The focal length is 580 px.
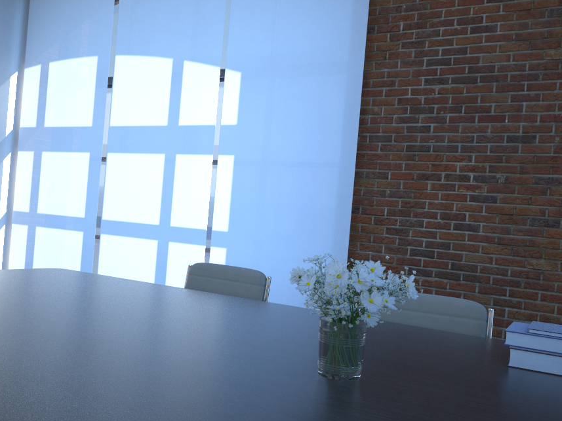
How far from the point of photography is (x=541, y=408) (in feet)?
4.25

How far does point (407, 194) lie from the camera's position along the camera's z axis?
408 centimetres

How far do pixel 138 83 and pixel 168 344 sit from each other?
4069mm

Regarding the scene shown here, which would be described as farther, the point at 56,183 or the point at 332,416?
the point at 56,183

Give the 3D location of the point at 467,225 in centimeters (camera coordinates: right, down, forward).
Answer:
(124, 10, 387)

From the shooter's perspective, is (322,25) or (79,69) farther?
(79,69)

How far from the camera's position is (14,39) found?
238 inches

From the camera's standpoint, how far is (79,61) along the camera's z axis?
5652 mm

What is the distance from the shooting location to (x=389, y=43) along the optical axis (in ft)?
13.8

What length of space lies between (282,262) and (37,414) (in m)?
3.47

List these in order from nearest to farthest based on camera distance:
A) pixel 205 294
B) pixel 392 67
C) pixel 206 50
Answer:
pixel 205 294, pixel 392 67, pixel 206 50

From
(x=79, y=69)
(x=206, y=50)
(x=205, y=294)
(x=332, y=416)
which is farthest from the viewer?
(x=79, y=69)

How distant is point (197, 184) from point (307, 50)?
1.41 meters

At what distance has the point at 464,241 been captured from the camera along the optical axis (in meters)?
3.87

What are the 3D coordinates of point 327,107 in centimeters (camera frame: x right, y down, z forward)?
(34, -77, 433)

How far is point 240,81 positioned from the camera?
472 cm

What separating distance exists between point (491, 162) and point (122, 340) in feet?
9.62

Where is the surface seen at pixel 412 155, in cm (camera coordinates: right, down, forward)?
(92, -38, 408)

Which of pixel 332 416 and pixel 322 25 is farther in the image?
pixel 322 25

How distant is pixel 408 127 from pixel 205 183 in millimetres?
1723

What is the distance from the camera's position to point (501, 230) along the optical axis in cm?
376

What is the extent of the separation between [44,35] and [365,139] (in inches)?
144

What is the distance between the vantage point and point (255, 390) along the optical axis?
1.25 m
